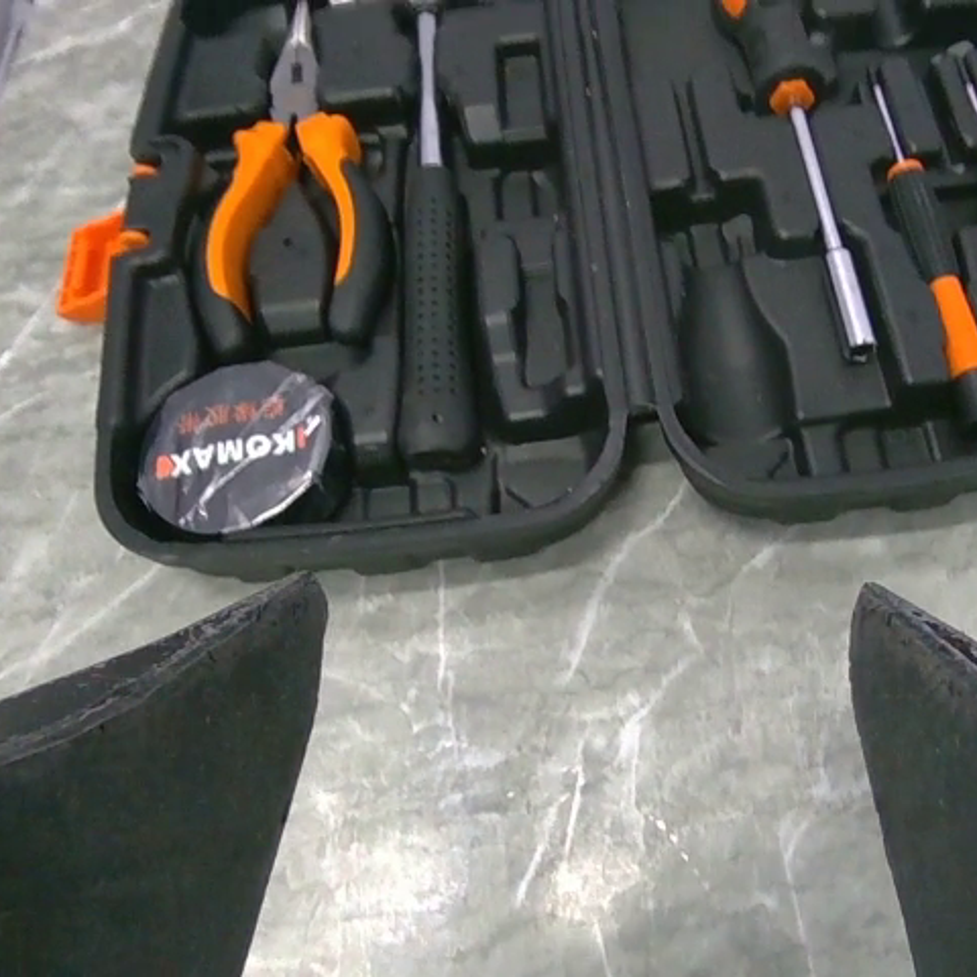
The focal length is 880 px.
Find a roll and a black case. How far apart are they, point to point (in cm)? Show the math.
Roll: pixel (235, 452), depth ~ 23.7 cm
Black case: pixel (619, 306), depth ~ 25.2 cm
Difference across the image ~ 11.2 cm
Depth difference = 25.2 - 23.7 = 1.5 cm
Straight-line distance = sqrt(difference across the image**2 + depth difference**2) = sqrt(11.2**2 + 1.5**2) = 11.3 cm
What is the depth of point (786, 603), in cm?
24.1
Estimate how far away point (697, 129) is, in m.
0.290
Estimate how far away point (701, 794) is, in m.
0.221
